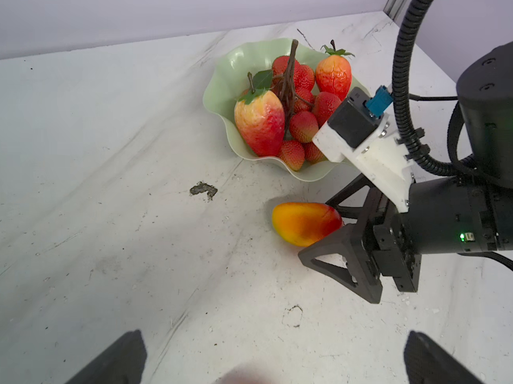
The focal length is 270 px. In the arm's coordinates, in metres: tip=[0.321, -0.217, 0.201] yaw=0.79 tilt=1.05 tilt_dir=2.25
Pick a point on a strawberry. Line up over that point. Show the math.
Strawberry: pixel (303, 124)
Spot straight below the gripper: (238, 370)
Error right in the image ~ 0.057 m
Error up in the image ~ 0.235 m
Image right, in the arm's axes = (cos(yaw), sin(yaw)) = (cos(0.79), sin(0.79)) = (0.704, 0.710)
Image up, in the arm's axes = (-sin(yaw), cos(yaw)) = (-0.710, 0.704)
Move = error right * image right + error up * image up = 0.057 * (0.704, 0.710) + 0.235 * (-0.710, 0.704) = (-0.127, 0.206) m
New position = tip + move = (0.321, -0.217) + (-0.127, 0.206) = (0.194, -0.011) m
Distance to move = sqrt((-0.127)**2 + 0.206**2) = 0.242 m
Lined up before the move (within 0.02 m)? 0.242 >= 0.02, so no
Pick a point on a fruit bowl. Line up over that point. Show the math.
Fruit bowl: pixel (251, 58)
Spot straight below the gripper: (238, 370)
Error right in the image ~ -0.011 m (measured in the arm's xy plane; from this camera angle, the point appears right of the landing spot)
Error up in the image ~ 0.351 m
Image right, in the arm's axes = (cos(yaw), sin(yaw)) = (cos(0.79), sin(0.79)) = (0.704, 0.710)
Image up, in the arm's axes = (-sin(yaw), cos(yaw)) = (-0.710, 0.704)
Move = error right * image right + error up * image up = -0.011 * (0.704, 0.710) + 0.351 * (-0.710, 0.704) = (-0.257, 0.239) m
New position = tip + move = (0.321, -0.217) + (-0.257, 0.239) = (0.064, 0.022) m
Distance to move = sqrt((-0.257)**2 + 0.239**2) = 0.351 m
Lined up before the move (within 0.02 m)? 0.351 >= 0.02, so no
